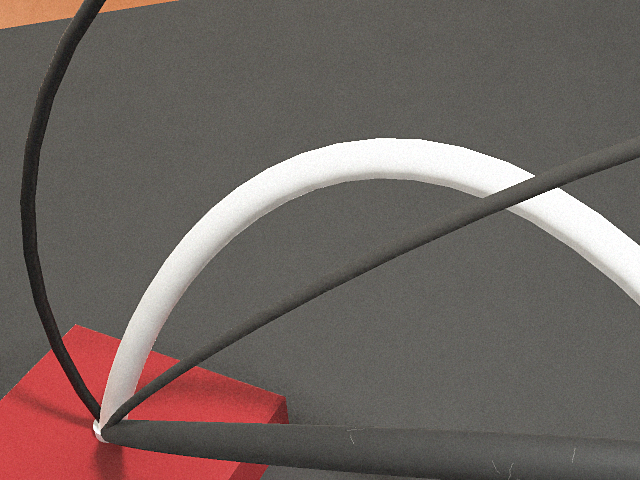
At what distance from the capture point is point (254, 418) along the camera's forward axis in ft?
1.32

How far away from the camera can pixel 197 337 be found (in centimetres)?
48.6

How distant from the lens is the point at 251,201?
0.922 ft

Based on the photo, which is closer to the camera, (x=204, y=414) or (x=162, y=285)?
(x=162, y=285)

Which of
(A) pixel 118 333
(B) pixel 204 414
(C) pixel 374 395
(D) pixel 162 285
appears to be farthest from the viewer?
(A) pixel 118 333

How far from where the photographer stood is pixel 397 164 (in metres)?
0.26

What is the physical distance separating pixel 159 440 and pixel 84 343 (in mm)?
173

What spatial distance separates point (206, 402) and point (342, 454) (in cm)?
21.7

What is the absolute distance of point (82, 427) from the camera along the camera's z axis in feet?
1.33

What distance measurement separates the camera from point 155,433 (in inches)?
11.45

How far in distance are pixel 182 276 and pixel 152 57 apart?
1.531 ft

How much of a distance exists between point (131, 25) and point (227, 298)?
0.37 meters

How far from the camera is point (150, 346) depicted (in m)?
0.34

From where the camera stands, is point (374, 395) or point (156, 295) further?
point (374, 395)

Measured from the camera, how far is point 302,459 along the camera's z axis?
21.5 cm

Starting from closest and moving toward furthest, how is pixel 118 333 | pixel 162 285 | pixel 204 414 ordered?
pixel 162 285 → pixel 204 414 → pixel 118 333

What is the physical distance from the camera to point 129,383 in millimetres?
360

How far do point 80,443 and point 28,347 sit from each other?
0.11m

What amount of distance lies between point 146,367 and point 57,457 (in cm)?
5.9

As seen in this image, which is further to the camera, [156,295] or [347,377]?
[347,377]

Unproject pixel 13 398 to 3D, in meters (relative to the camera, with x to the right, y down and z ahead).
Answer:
(-0.139, 0.072, 0.422)

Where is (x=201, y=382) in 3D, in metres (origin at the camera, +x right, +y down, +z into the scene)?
(-0.054, 0.065, 0.422)

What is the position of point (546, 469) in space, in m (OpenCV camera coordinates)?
(0.043, 0.044, 0.177)
